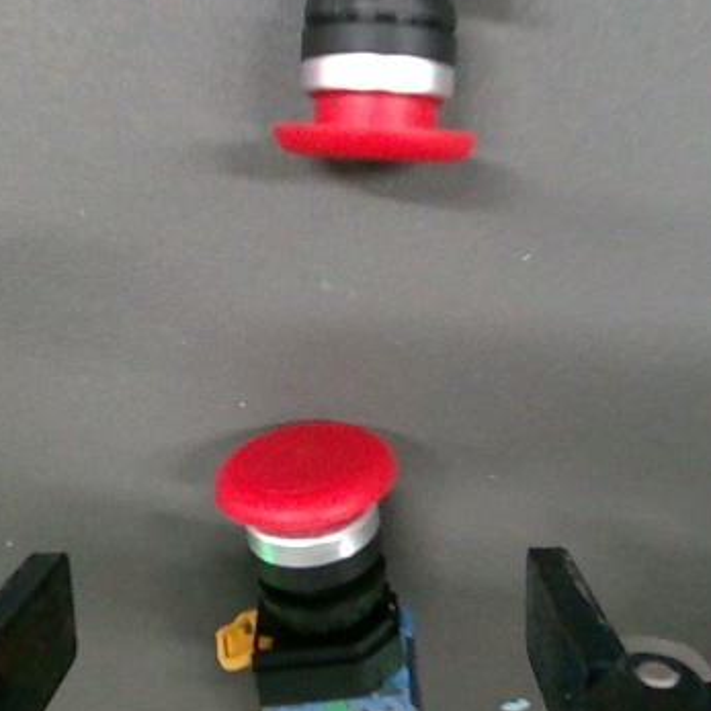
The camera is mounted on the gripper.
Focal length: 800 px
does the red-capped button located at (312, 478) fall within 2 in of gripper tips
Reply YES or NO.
YES
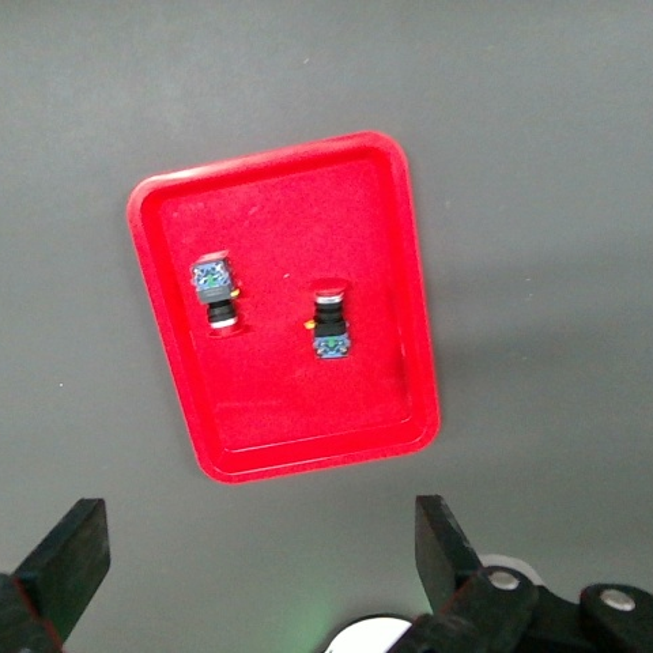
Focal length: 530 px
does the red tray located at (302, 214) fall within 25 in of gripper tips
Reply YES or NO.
YES
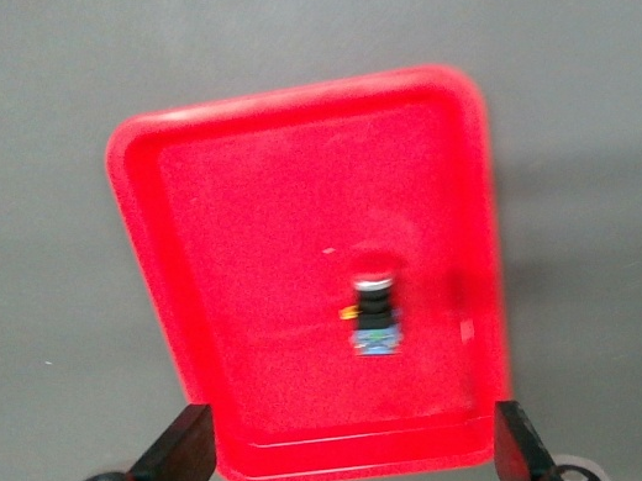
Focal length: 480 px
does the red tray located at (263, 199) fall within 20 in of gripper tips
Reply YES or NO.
YES
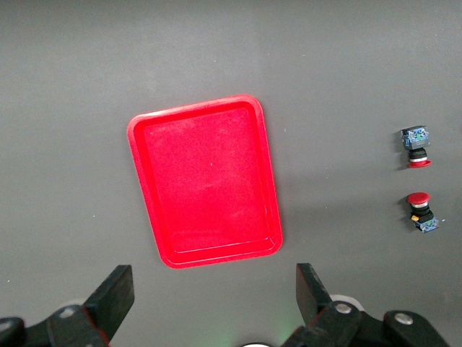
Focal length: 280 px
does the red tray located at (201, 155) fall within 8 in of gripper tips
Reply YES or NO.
NO
